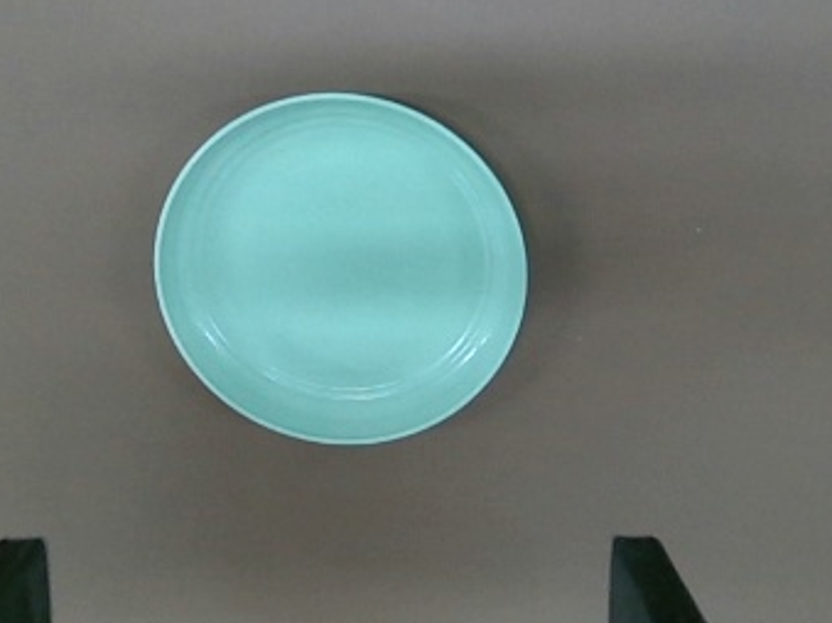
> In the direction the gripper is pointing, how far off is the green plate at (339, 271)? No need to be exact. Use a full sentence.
Only counting the approach direction, the green plate at (339, 271) is forward of the fingertip plane by 36 cm.
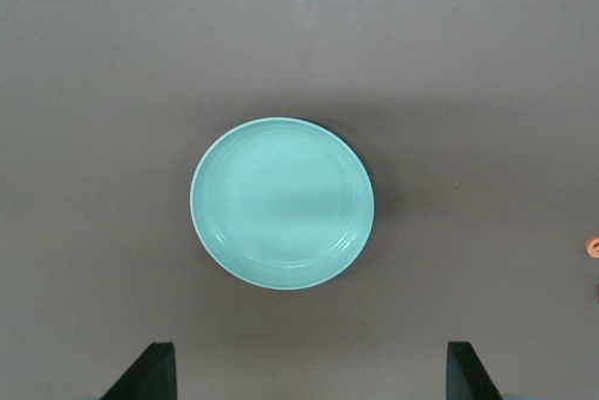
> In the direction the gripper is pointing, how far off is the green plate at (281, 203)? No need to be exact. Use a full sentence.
Only counting the approach direction, the green plate at (281, 203) is forward of the fingertip plane by 35 cm.
